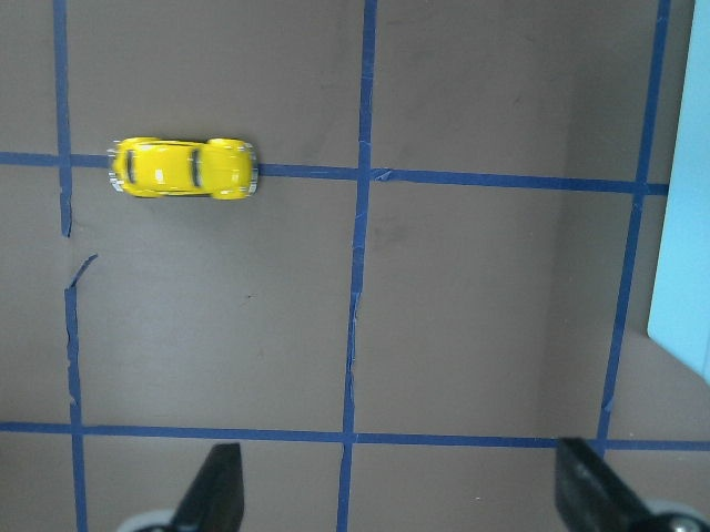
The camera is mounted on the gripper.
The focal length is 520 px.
The yellow beetle car — how long is it? (Unit: m) Tell me briefly. Answer: Looks like 0.121 m.
Could you tell me the width of the yellow beetle car? (Unit: m) Tell me briefly. Answer: It measures about 0.043 m.
depth of the yellow beetle car
(Unit: m) Tell me briefly. Answer: It's 0.399 m away.
